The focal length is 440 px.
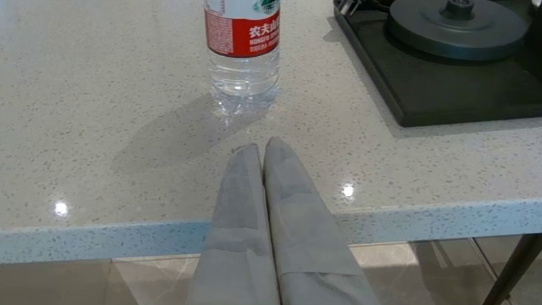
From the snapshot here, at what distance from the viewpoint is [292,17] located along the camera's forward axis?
573mm

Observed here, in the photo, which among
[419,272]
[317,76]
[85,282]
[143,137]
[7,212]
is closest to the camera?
[7,212]

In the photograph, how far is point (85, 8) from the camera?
1.957 feet

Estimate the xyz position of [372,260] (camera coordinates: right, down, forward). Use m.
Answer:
(0.313, 0.337, 1.386)

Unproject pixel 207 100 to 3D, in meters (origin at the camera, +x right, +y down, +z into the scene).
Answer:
(-0.062, -0.050, 0.431)

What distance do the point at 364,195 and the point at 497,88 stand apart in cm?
20.4

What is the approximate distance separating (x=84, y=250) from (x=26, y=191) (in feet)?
0.231

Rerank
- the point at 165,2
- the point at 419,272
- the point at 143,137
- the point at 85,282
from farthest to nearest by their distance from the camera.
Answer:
the point at 419,272, the point at 85,282, the point at 165,2, the point at 143,137

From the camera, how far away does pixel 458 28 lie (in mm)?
501

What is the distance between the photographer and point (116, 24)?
56.0cm

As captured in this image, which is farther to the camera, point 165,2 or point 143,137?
point 165,2

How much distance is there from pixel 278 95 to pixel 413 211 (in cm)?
17.7

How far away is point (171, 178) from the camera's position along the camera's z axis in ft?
1.137

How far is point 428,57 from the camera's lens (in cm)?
49.3

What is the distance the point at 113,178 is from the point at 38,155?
0.078 metres

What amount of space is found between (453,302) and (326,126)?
3.600 ft

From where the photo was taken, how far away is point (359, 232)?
1.103 feet

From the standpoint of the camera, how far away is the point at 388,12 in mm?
538

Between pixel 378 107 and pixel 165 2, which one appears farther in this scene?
pixel 165 2

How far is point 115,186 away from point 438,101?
0.301 metres

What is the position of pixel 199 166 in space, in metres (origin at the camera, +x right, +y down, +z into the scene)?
(-0.059, 0.012, 0.357)

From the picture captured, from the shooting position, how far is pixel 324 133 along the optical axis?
39.6 cm
